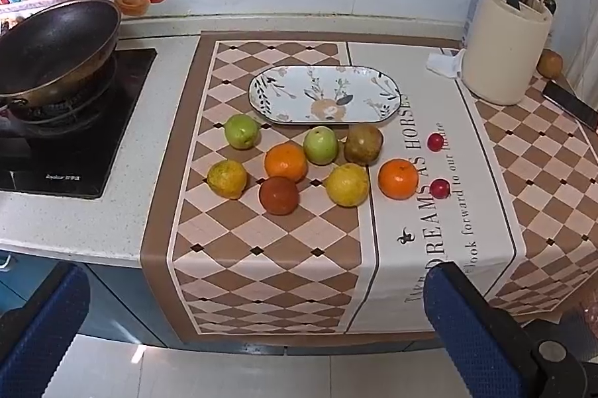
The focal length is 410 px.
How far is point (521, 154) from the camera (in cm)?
63.6
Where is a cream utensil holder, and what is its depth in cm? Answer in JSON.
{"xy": [504, 41], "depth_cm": 63.5}
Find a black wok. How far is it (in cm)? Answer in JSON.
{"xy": [48, 55], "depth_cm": 78.0}
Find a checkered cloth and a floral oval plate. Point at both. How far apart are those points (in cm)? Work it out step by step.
Checkered cloth: at (567, 211), depth ≈ 54.7 cm
Floral oval plate: at (287, 94), depth ≈ 75.4 cm
Difference in the image plane ≈ 52.5 cm
Depth difference = 75.4 − 54.7 = 20.7 cm
Total distance = √(difference in the image plane² + depth difference²) = √(52.5² + 20.7²) = 56.4 cm
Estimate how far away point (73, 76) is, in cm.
62.0
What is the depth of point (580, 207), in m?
0.547
